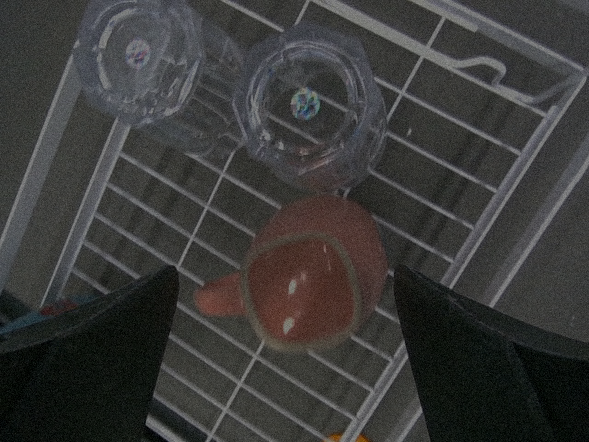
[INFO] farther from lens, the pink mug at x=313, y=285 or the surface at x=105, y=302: the pink mug at x=313, y=285
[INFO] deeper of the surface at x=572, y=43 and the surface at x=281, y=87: the surface at x=572, y=43
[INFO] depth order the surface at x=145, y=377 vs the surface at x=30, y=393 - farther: the surface at x=145, y=377
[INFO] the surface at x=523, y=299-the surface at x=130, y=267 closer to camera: the surface at x=523, y=299
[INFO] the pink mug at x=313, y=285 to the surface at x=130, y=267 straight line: 22.8 cm
